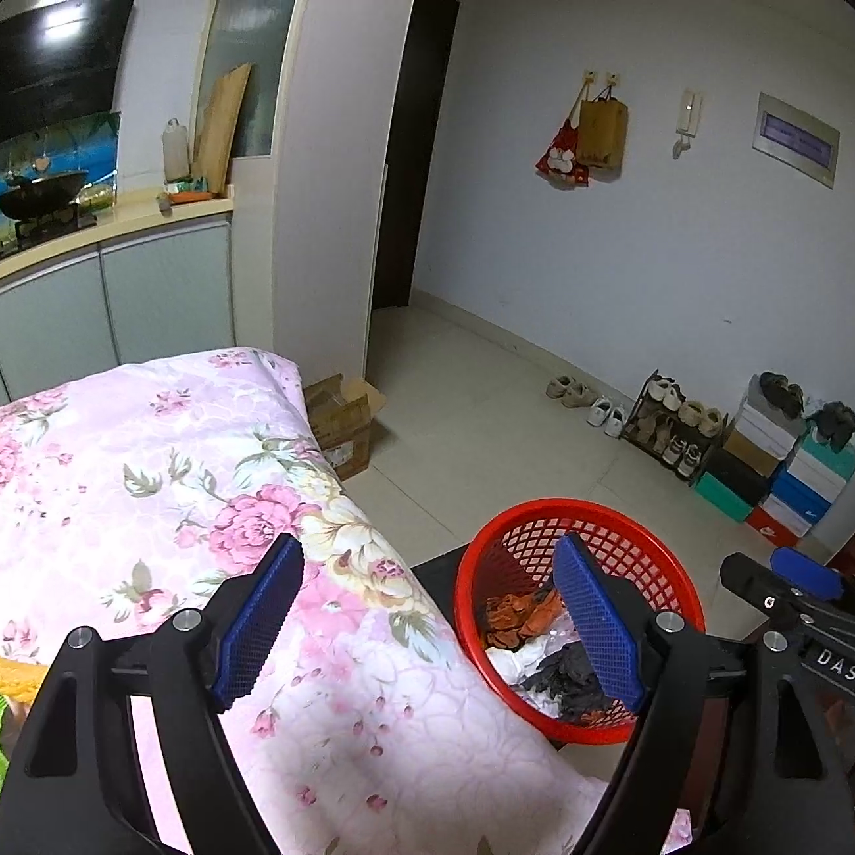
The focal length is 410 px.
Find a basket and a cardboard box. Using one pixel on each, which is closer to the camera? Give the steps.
Basket: pixel (511, 553), depth ≈ 33.6 cm
Cardboard box: pixel (343, 408), depth ≈ 108.5 cm
Compare the depths: 33.6 < 108.5
Closer to the camera: basket
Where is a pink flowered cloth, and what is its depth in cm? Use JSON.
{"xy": [105, 503], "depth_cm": 22.7}
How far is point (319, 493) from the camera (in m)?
0.28
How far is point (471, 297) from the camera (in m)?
2.20
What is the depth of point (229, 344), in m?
1.15
